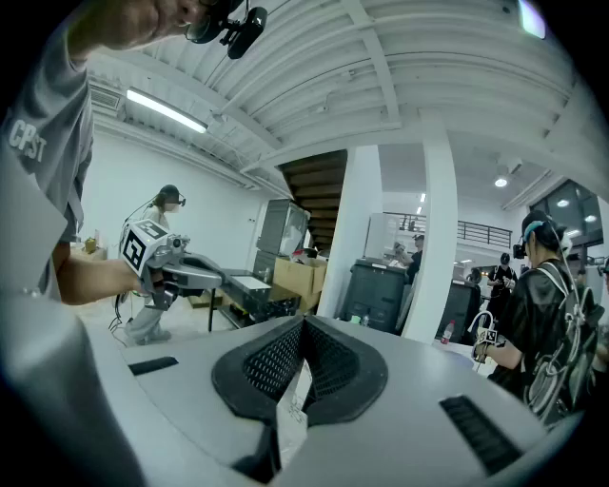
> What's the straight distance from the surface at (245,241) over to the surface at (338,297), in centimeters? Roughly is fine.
289cm
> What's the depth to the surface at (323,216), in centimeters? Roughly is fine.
303cm
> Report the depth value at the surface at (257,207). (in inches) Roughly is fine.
150in
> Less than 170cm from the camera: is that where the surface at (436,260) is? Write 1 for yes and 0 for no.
1
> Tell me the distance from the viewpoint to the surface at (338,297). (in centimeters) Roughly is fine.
168cm
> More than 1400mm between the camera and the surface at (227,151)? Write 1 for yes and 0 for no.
1
